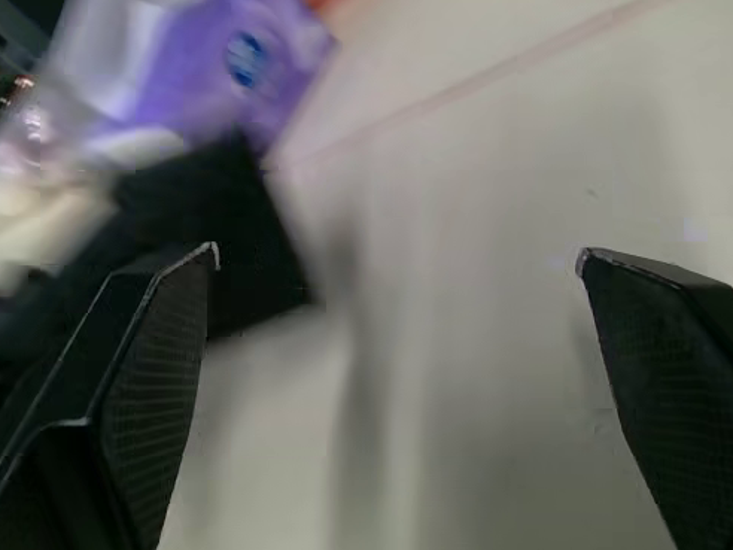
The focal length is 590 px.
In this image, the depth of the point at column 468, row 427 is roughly 15.2cm.
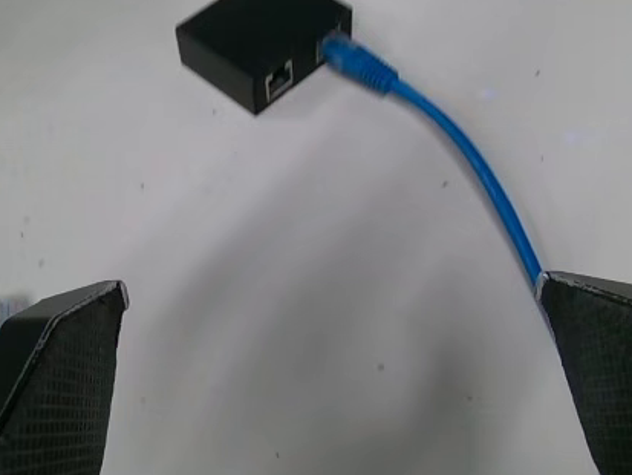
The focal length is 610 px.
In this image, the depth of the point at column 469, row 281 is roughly 18.8cm.
